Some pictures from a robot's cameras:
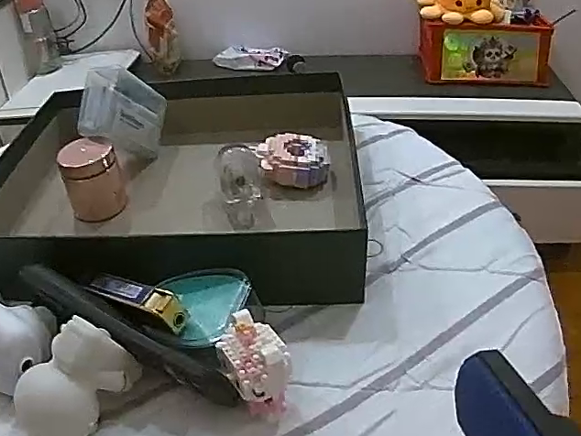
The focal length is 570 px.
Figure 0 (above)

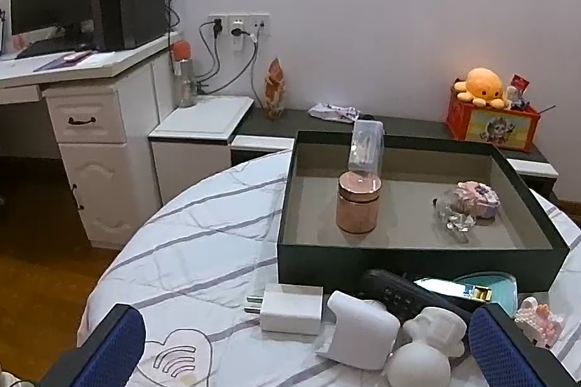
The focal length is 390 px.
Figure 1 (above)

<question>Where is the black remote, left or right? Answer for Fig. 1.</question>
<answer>Right.</answer>
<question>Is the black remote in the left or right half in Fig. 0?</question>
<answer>Left.</answer>
